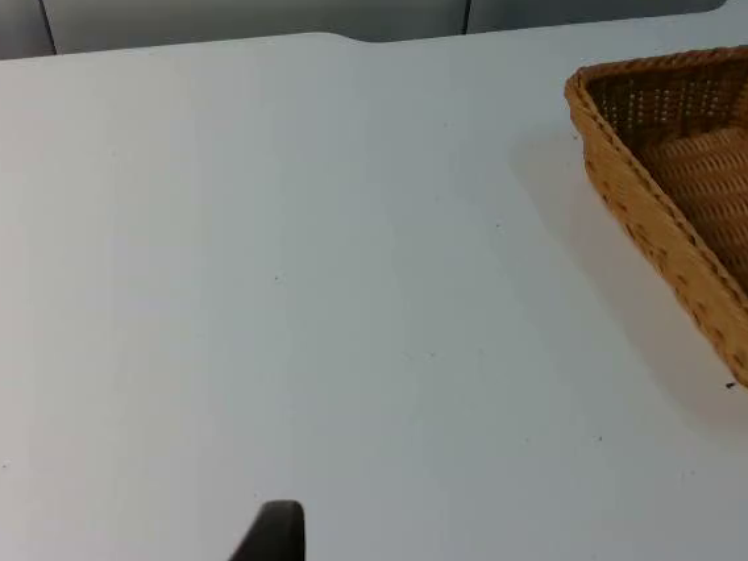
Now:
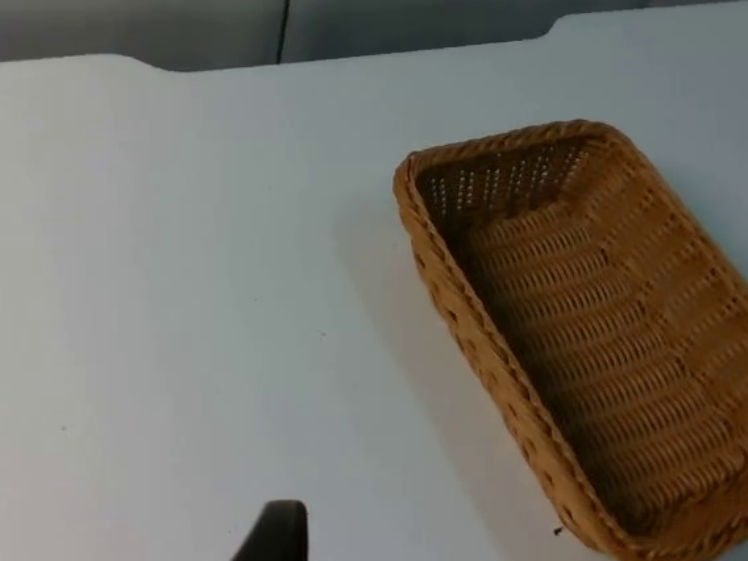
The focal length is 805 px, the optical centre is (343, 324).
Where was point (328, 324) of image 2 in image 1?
[503, 221]
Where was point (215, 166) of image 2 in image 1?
[405, 109]
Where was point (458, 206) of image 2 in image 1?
[629, 124]
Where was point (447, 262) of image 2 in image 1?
[615, 144]
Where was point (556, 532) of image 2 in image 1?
[728, 386]
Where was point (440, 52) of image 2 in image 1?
[613, 23]
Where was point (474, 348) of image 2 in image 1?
[645, 230]
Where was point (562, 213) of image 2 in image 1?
[735, 136]
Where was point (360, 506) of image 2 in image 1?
[531, 353]
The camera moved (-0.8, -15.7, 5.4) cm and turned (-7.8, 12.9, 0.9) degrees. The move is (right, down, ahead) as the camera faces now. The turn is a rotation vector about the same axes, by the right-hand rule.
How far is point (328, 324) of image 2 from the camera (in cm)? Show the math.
Match in image 1: (503, 221)
Lens distortion: small
With the camera's turn undone = (503, 221) rotated by (7.8, -12.9, -0.9) degrees = (319, 108)
Shift in y = 108 - 324 = -216 px
Pixels from centre = 108 - 324 = -216 px
Depth = (focal length · move down - pixels from centre · move ahead) / shift = (805 · (-15.7) - (-216) · 5.4) / (-216) = (-12638.5 - (-1166.4)) / (-216) = -11472.1 / (-216) = 53.1 cm
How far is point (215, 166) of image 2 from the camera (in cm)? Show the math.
Match in image 1: (405, 109)
Lens distortion: small
With the camera's turn undone = (405, 109) rotated by (7.8, -12.9, -0.9) degrees = (217, -16)
Shift in y = -16 - 166 = -182 px
Pixels from centre = -16 - 324 = -340 px
Depth = (focal length · move down - pixels from centre · move ahead) / shift = (805 · (-15.7) - (-340) · 5.4) / (-182) = (-12638.5 - (-1836)) / (-182) = -10802.5 / (-182) = 59.4 cm
